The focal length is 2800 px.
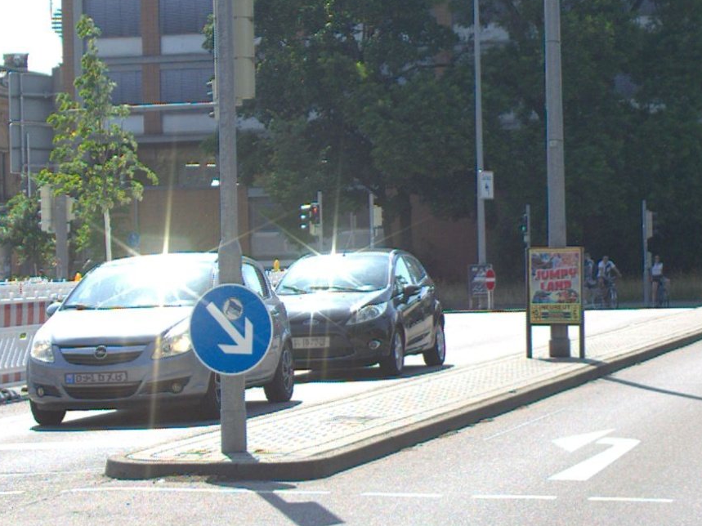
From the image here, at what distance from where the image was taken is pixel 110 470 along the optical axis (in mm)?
19137

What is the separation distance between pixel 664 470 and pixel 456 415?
3822 millimetres

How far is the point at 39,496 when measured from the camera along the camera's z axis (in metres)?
17.0

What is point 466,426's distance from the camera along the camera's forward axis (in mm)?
21702

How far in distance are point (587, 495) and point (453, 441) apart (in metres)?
4.43

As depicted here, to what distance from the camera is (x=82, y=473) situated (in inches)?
750

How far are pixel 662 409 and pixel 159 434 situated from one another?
494 centimetres

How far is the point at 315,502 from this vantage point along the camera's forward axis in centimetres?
1626

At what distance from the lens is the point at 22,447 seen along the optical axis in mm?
21706

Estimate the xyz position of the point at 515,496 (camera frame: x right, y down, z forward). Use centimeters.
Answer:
(98, 138, 1676)

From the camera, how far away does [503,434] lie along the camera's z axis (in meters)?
21.7

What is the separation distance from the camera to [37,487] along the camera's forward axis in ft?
58.1

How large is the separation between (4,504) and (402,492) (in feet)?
7.89

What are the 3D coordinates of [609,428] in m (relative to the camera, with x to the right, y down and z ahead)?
(2.08, 1.32, 22.67)

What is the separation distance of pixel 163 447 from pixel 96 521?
5.66 m

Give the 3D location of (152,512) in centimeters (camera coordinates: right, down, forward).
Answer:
(-112, 140, 1580)

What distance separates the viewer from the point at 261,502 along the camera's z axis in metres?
16.3
